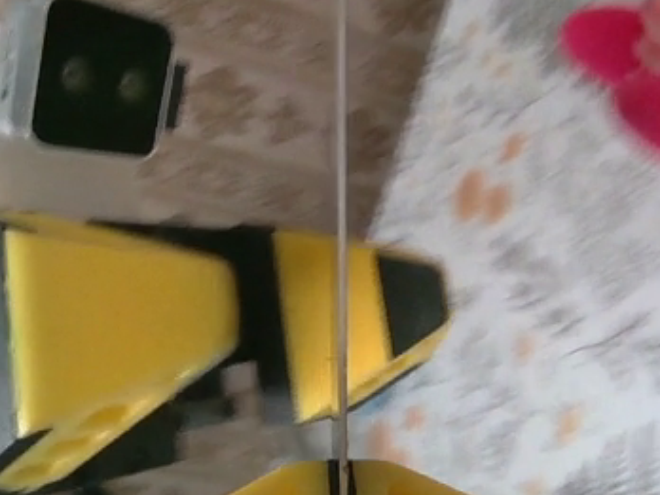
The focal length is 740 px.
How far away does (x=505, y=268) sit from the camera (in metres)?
0.46

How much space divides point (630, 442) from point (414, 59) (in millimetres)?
456

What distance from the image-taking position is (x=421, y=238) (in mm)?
583

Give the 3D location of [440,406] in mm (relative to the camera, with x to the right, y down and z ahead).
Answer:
(75, 107, 502)

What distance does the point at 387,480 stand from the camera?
85mm

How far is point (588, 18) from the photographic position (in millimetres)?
322

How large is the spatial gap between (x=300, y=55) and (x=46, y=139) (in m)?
0.51

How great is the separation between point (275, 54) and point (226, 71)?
4.8 cm

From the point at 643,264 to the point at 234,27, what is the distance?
0.43m

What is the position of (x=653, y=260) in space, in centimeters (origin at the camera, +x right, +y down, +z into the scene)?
(15.3, 0.6, 34.9)

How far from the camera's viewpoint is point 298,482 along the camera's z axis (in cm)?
8.4

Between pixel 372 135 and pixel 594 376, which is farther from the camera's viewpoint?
pixel 372 135

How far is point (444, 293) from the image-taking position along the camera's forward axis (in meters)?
0.19

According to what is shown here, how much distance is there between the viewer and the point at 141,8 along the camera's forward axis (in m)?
0.63

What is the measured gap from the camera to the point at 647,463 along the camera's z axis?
0.33 metres

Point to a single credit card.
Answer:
(340,220)

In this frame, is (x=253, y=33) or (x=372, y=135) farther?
(x=372, y=135)
